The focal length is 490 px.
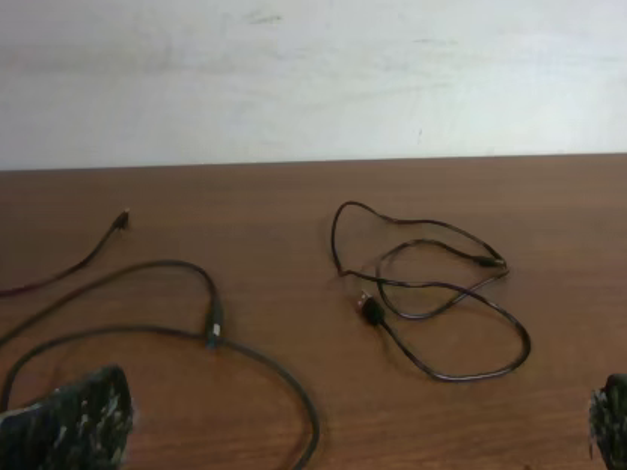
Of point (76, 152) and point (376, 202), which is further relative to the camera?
point (76, 152)

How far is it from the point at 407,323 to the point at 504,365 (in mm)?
75

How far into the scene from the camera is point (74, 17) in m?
0.551

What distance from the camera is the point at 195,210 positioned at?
20.83 inches

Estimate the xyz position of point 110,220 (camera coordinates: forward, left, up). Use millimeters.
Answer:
(518, 200, 15)

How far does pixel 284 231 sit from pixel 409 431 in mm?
246

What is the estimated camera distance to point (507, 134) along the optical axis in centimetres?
60.8

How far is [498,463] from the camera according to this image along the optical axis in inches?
10.24

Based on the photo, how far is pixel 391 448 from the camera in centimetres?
27.4

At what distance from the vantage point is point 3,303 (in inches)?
16.16

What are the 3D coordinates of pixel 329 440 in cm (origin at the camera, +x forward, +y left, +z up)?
(28.2, -1.0, -11.7)

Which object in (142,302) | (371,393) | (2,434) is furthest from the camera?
(142,302)

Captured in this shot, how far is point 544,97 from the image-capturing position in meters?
0.582

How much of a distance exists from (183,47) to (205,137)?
0.107 m

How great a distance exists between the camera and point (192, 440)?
290mm

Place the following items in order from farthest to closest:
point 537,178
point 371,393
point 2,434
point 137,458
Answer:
point 537,178, point 371,393, point 137,458, point 2,434

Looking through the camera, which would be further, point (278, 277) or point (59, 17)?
point (59, 17)

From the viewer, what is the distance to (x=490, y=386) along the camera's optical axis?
0.997ft

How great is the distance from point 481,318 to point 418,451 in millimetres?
125

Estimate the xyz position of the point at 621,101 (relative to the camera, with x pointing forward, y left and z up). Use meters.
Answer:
(0.582, -0.398, 0.173)

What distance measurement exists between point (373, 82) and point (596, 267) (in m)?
0.327

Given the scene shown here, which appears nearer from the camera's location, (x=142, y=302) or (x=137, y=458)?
(x=137, y=458)

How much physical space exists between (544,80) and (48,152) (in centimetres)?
61.2
